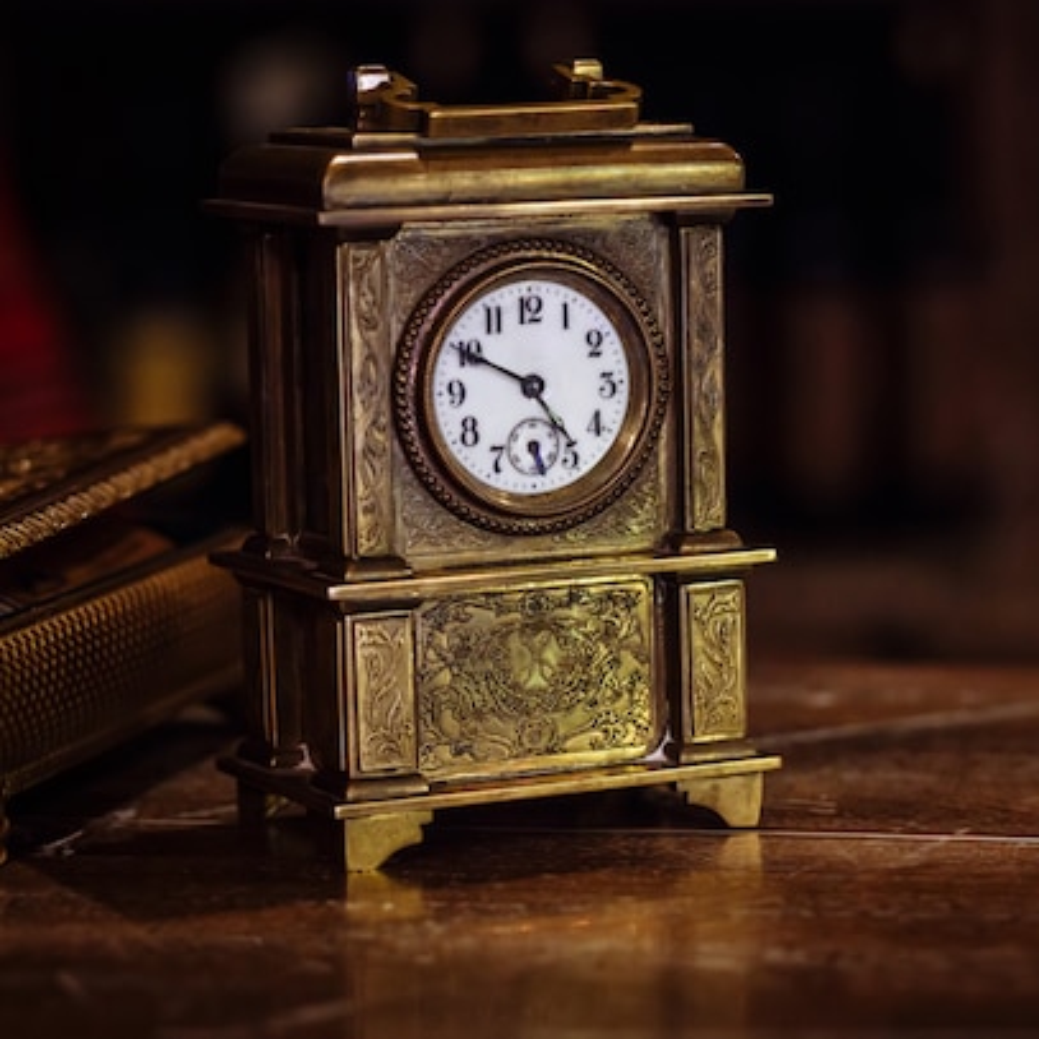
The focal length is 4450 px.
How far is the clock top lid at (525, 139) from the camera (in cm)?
86.8
